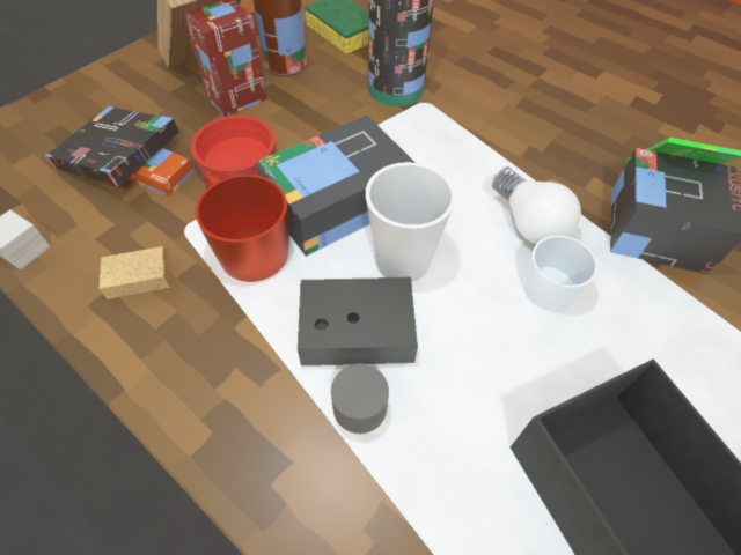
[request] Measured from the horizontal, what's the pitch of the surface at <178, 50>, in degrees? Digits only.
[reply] 52
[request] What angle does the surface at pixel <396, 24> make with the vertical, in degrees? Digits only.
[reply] 0
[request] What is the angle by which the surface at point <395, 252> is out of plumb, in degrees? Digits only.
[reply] 7
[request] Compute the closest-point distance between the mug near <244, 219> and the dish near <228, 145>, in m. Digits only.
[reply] 0.018
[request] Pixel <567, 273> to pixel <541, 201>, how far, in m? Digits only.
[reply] 0.070
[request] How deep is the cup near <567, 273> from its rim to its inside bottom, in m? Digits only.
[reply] 0.040
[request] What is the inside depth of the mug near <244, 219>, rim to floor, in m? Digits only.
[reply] 0.062
